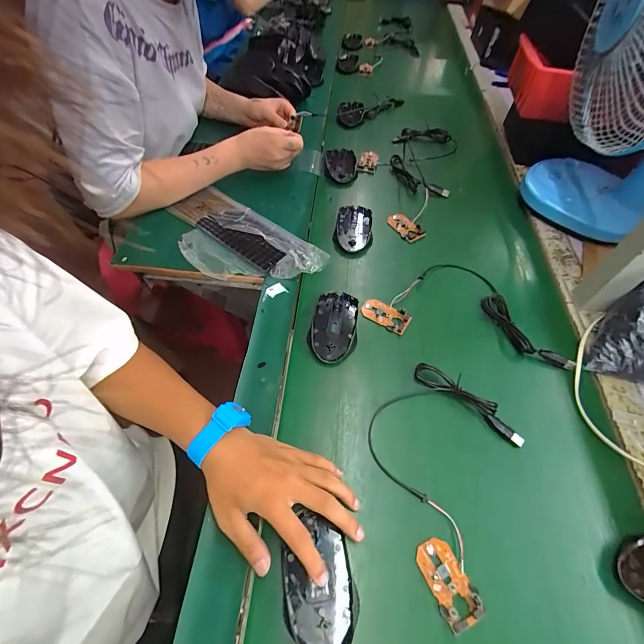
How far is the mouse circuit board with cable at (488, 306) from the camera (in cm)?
51.1
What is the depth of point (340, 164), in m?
0.714
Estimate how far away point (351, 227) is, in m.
0.603
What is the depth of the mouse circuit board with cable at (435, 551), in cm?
37.6
